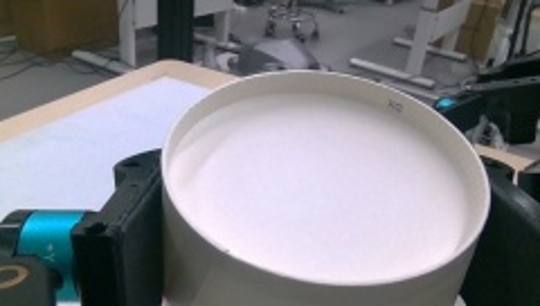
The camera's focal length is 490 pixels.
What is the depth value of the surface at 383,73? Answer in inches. 108.5 in
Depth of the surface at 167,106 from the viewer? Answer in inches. 22.5 in
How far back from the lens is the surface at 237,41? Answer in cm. 301.8 cm
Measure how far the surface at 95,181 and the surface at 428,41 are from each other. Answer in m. 2.461 m
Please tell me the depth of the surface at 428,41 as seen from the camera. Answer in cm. 259.3 cm
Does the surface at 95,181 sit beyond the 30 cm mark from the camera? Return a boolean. true
